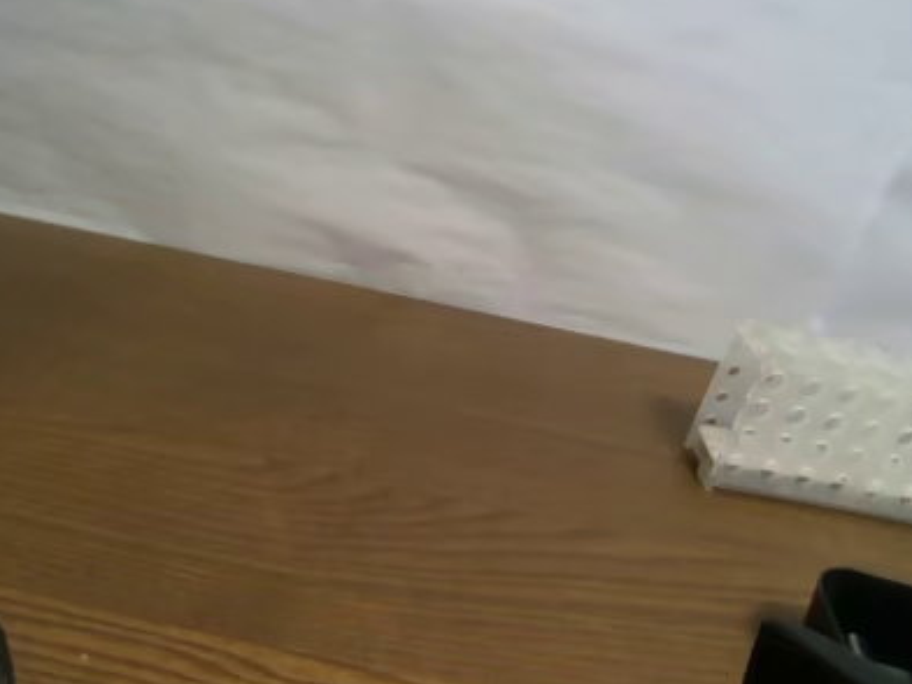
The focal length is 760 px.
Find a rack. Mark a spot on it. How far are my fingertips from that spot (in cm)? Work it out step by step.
Where the fingertips would meet: pixel (374, 665), depth ~ 9.6 cm
Rack: pixel (871, 426), depth ~ 43.8 cm
Ahead = object depth - fingertip depth = 43.8 - 9.6 = 34.2 cm
Right of the fingertips ~ 29.2 cm
Down from the fingertips ~ -1.2 cm
Distance = sqrt(ahead**2 + right**2 + down**2) = sqrt(34.2**2 + 29.2**2 + (-1.2)**2) = 45.0 cm
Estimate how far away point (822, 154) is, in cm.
54.6
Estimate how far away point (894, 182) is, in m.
0.549
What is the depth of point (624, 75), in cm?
53.7
